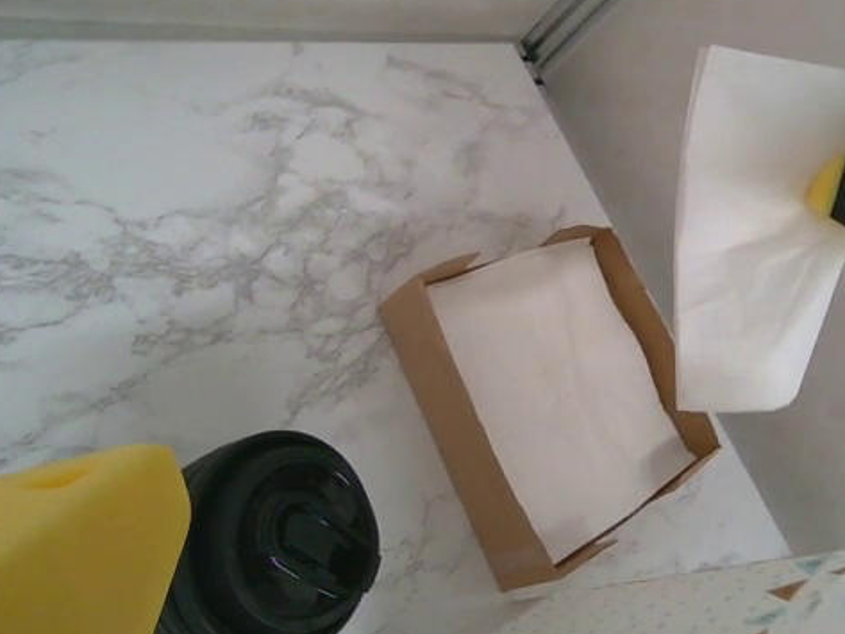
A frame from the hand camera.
The distance separating the napkin located at [747, 256] from the fingertips is 12 inches.
